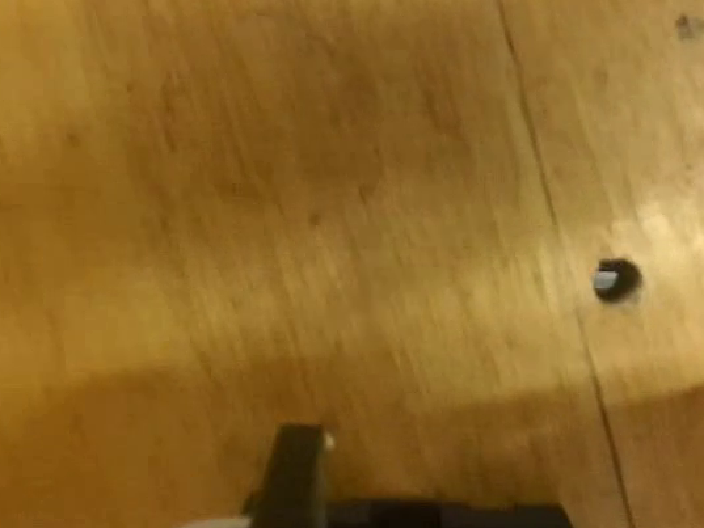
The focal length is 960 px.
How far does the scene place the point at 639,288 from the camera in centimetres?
18.3

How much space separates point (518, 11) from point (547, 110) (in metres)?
0.019

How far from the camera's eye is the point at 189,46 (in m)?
0.182

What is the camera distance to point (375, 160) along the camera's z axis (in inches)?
7.19

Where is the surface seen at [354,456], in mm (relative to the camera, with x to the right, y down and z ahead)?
(1, 39, 190)

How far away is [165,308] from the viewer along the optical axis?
0.616 feet

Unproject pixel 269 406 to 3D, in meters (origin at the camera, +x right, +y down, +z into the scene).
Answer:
(-0.016, 0.028, 0.189)

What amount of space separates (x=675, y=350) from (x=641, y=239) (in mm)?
23

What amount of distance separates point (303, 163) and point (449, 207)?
0.029 m

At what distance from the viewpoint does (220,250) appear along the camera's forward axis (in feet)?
0.610

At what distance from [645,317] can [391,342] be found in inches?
1.96

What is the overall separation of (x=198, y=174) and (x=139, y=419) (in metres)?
0.050

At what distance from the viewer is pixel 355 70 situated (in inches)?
7.12

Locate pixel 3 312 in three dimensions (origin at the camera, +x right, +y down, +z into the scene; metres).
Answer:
(-0.067, 0.010, 0.189)

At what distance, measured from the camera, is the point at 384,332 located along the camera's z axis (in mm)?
187

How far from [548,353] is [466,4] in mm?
68

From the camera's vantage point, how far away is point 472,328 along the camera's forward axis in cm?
18.6

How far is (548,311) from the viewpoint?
18.5 centimetres
